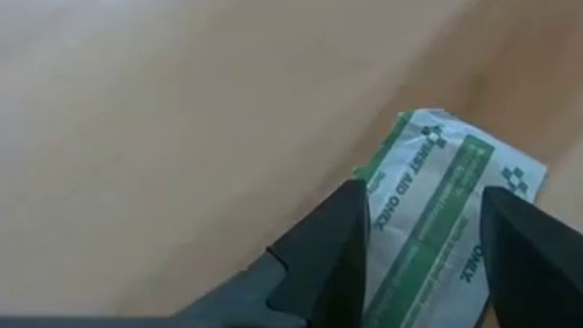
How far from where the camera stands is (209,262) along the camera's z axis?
105mm

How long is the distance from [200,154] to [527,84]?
7.3 cm

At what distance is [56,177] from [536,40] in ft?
0.35

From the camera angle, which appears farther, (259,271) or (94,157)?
(94,157)

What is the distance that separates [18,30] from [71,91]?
0.02 metres

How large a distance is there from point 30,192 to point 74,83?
0.081 feet

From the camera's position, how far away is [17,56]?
0.416ft

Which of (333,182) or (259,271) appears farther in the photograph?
(333,182)

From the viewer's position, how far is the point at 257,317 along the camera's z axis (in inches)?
2.38

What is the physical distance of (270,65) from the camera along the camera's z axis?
0.12 m

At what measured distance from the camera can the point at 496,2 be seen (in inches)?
4.79

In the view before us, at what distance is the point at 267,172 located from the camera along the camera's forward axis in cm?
11.1

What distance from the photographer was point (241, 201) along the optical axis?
4.28 inches

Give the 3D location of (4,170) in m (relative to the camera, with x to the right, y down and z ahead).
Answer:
(-0.056, 0.001, 0.116)

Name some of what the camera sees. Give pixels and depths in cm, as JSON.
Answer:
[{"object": "green-and-white wrapper", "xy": [438, 218], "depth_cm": 10.4}]

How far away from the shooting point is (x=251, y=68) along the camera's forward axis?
0.395ft

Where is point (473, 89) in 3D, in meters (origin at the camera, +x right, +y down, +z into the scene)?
(0.040, -0.016, 0.113)
